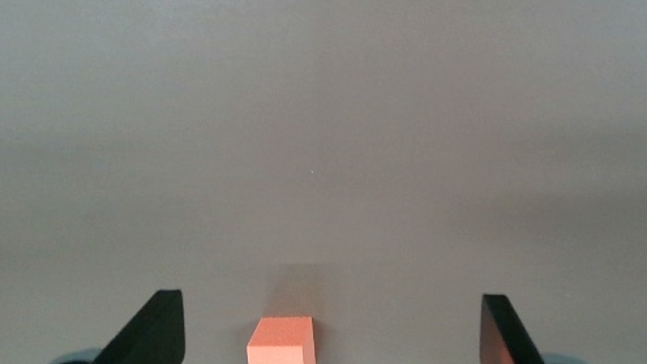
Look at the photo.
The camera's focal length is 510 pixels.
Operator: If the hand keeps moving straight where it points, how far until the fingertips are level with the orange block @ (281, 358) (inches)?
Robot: 14
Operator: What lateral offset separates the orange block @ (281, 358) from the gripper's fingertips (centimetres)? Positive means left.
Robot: +8
